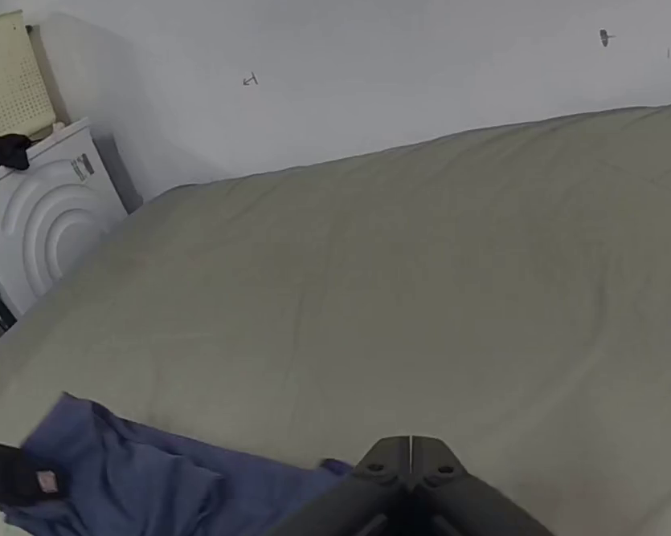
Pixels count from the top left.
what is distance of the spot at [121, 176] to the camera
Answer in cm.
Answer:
160.7 centimeters
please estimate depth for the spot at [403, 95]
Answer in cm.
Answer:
115.0 centimeters
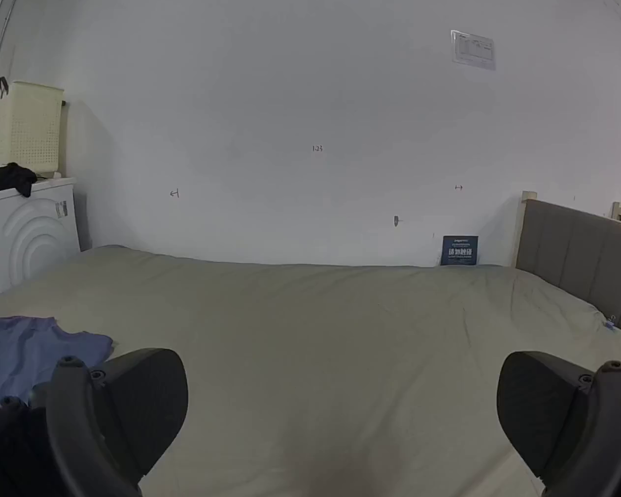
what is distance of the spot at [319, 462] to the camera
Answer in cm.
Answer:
33.5 centimeters
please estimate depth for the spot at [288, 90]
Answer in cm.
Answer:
100.1 centimeters
